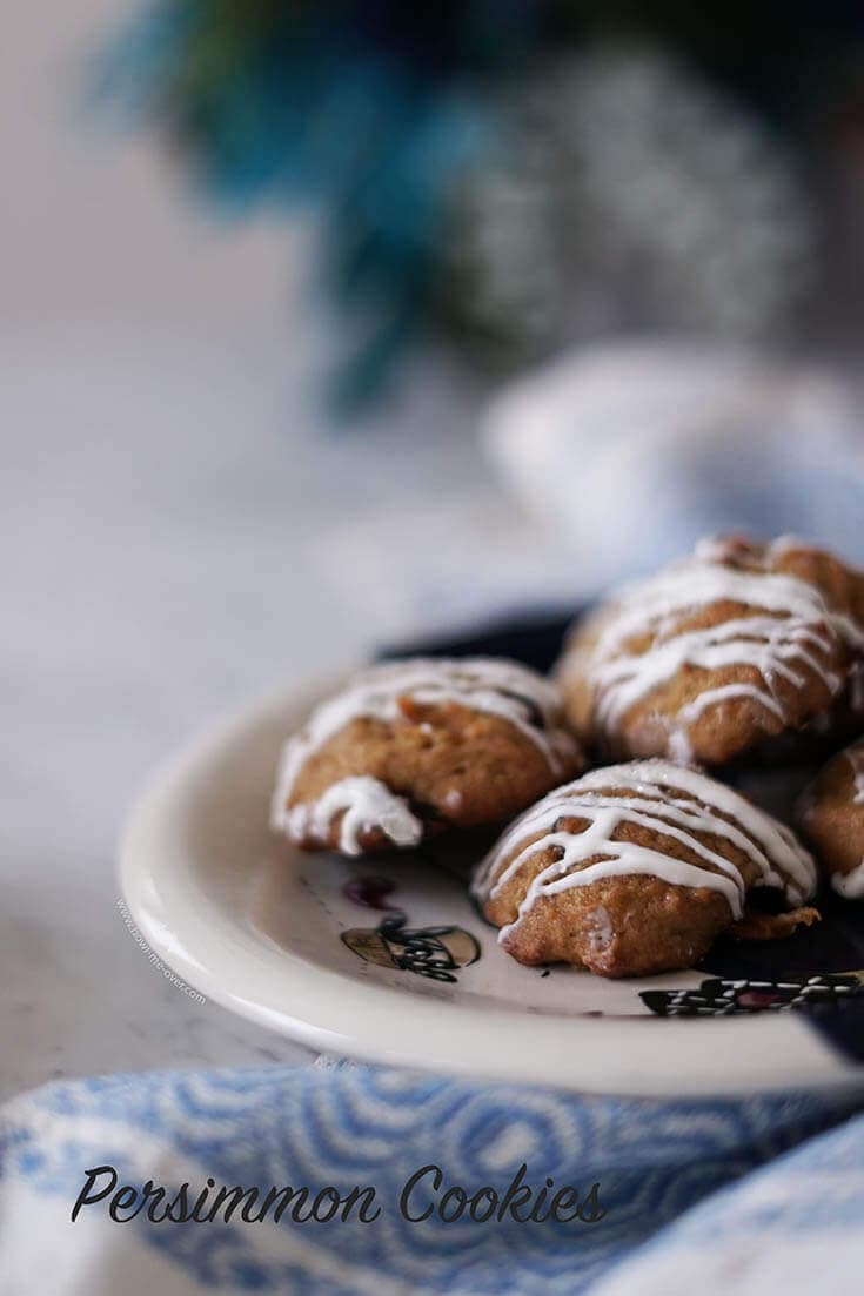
1. Report the depth value at the glazed cookie @ column 638, row 871. In centimeters, please. Tell me briefly.
40.3 cm.
2. Report the depth value at pixel column 481, row 1035. In centimeters, please. Tell me briefly.
36.7 cm.
3. Report the depth value at pixel column 739, row 1047. In centimeters, please. Tell me briefly.
35.8 cm.
